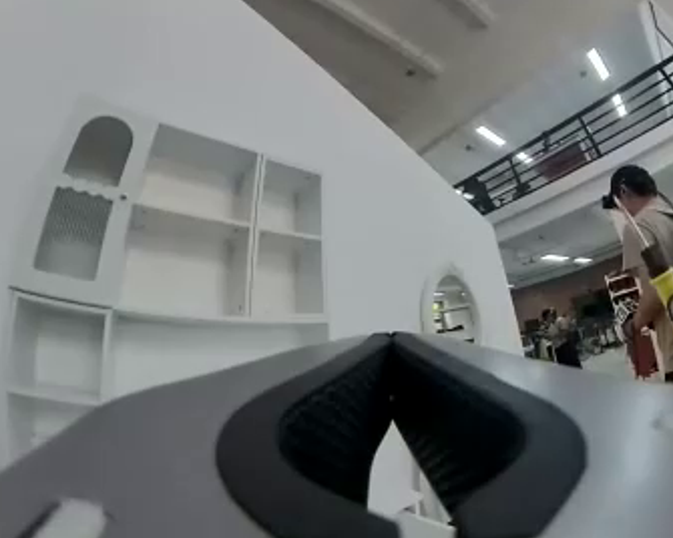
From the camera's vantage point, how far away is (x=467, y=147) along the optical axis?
5464 millimetres

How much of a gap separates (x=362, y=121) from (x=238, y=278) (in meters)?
1.435

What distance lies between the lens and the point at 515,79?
4136 mm

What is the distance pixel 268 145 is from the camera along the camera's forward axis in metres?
1.450

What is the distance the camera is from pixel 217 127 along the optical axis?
1310mm

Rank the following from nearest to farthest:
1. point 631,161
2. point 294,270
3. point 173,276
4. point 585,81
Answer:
1. point 173,276
2. point 294,270
3. point 631,161
4. point 585,81

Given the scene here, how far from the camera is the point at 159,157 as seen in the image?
1121 millimetres

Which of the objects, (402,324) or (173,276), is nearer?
(173,276)

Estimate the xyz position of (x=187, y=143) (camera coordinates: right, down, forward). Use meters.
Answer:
(-0.578, -0.442, 1.051)

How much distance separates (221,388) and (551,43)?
252.90 inches

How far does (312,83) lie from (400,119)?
4.664m

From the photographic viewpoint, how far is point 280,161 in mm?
1170

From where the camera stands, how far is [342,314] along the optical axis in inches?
57.50

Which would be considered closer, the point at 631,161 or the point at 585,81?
the point at 631,161

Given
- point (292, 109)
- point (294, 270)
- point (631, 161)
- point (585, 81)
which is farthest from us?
point (585, 81)

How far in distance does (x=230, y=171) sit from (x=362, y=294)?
85.1 cm

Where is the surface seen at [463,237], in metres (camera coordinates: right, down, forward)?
(0.971, -0.214, 2.213)

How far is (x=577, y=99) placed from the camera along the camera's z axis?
4.209 metres

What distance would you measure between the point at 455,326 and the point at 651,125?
14.029ft

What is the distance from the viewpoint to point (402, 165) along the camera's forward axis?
6.721 ft

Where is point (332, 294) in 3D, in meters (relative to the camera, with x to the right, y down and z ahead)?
(-0.020, 0.118, 1.456)

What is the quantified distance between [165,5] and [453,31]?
211.99 inches

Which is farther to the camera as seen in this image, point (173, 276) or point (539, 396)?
point (173, 276)
